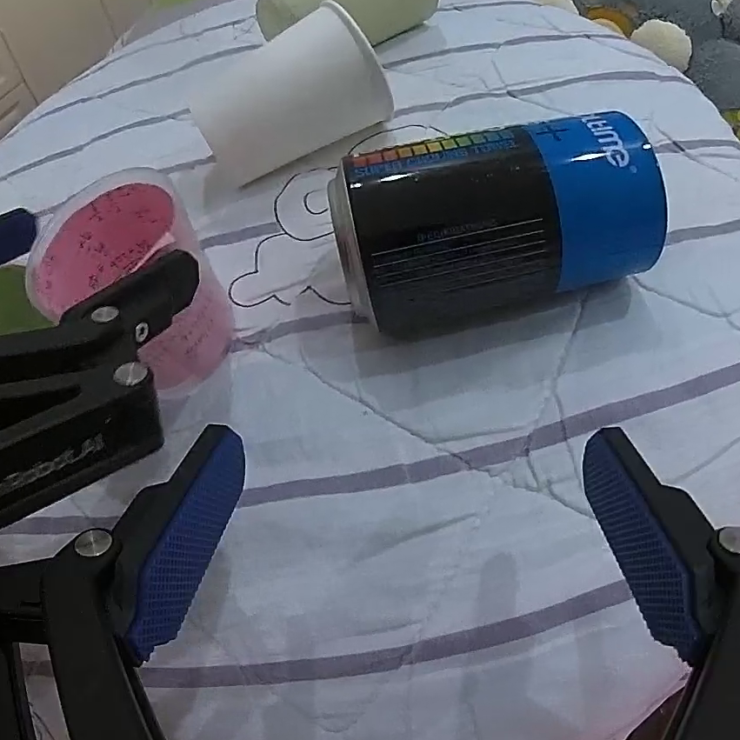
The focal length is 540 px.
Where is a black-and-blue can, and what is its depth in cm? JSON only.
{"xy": [447, 228], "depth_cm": 16.4}
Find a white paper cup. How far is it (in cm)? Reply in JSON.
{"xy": [312, 86], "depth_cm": 23.1}
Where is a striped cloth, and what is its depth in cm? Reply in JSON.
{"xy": [413, 640], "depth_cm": 13.6}
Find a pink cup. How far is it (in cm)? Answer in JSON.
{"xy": [128, 216], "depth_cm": 17.8}
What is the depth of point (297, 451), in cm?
17.7
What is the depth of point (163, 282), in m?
0.137
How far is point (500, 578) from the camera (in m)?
0.146
